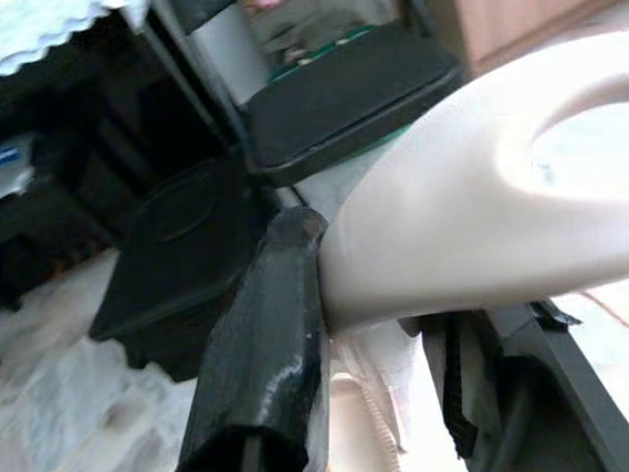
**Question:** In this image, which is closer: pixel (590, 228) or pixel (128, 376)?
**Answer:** Pixel (590, 228).

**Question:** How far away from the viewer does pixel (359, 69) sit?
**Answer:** 0.823 m.

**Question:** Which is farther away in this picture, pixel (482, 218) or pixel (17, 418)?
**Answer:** Pixel (17, 418).

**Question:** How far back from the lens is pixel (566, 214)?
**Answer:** 0.070 m.

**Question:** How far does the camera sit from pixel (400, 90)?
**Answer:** 0.712 m.

